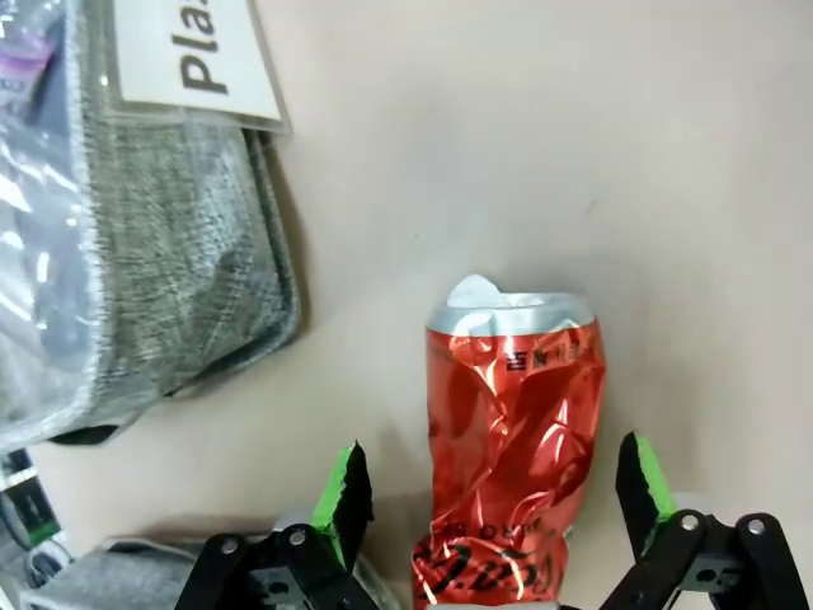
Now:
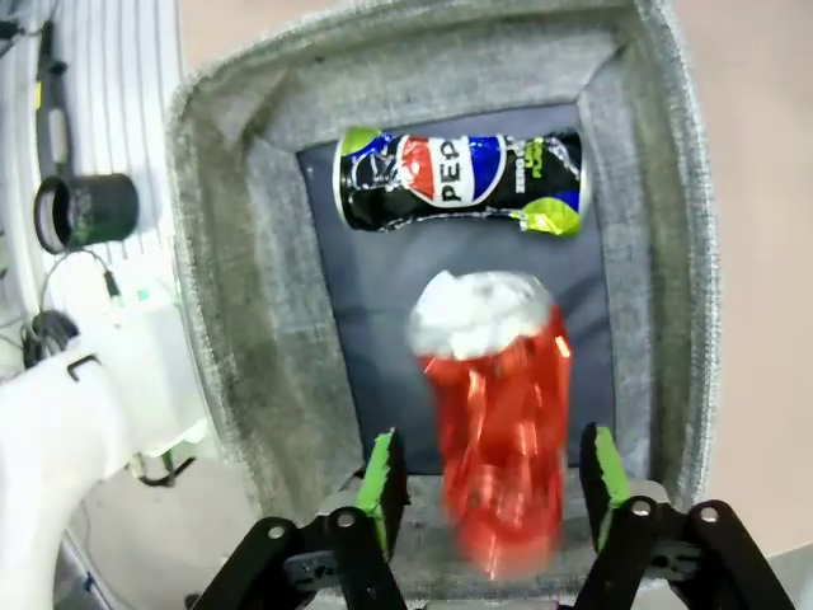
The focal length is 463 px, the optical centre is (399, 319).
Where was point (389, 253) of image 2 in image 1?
out of view
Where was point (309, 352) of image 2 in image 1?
out of view
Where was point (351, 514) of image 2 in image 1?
on the gripper
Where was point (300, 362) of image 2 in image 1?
out of view
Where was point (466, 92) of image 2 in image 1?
hidden
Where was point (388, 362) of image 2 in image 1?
out of view
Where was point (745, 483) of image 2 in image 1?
out of view
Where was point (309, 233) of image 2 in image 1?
out of view
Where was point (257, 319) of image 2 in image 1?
out of view
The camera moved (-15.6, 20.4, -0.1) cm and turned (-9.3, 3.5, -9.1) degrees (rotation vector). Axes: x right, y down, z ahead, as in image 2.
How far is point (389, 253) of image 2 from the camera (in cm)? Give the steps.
Match in image 1: out of view, so can't triangulate
Depth ≈ 24.7 cm
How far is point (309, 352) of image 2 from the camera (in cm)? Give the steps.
Match in image 1: out of view, so can't triangulate
Depth ≈ 26.7 cm
